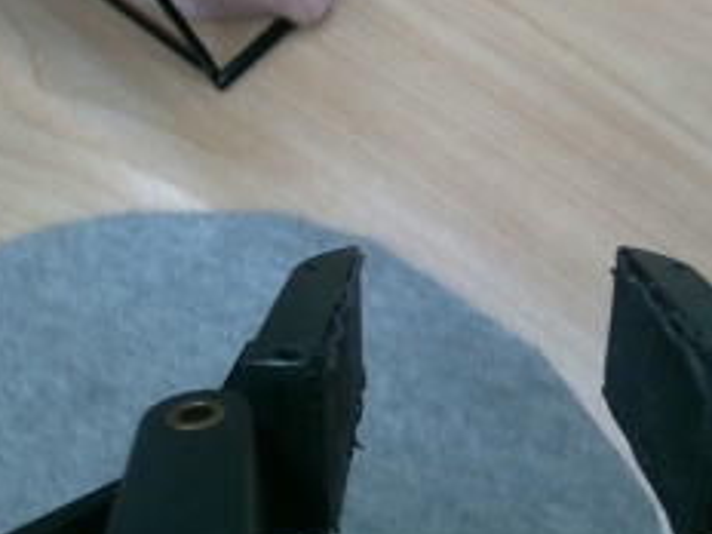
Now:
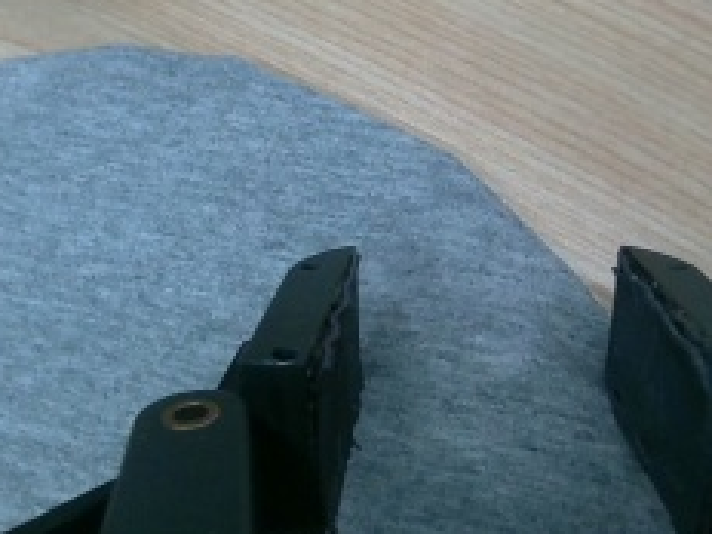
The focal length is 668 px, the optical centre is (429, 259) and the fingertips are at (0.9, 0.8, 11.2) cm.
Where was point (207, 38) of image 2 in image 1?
[346, 214]
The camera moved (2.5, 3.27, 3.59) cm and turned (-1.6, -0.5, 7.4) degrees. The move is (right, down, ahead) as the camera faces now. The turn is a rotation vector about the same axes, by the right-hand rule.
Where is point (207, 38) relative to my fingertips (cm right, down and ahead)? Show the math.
In image 1: (346, 214)
Lens distortion: small
With the camera's turn undone = (346, 214) rotated by (1.6, 0.5, -7.4) degrees = (345, 206)
Shift in y = 206 − 38 = 168 px
Pixels from centre = 206 − 259 = -53 px
Depth = (focal length × move down − pixels from centre × move ahead) ÷ shift = (668 × 3.27 − (-53) × 3.59) ÷ 168 = (2184.36 − (-190.27)) ÷ 168 = 2374.63 ÷ 168 = 14.1 cm
Right of the camera = (x − centre x) × depth ÷ focal length = (207 − 429) × 14.1 ÷ 668 = -4.7 cm
Down from the camera = (y − centre y) × depth ÷ focal length = (38 − 259) × 14.1 ÷ 668 = -4.7 cm
From the fingertips = (right, down, depth) − fingertips = (-4.7, -4.7, 14.1) − (0.9, 0.8, 11.2) = (-5.6, -5.5, 2.9) cm
Between the fingers? no
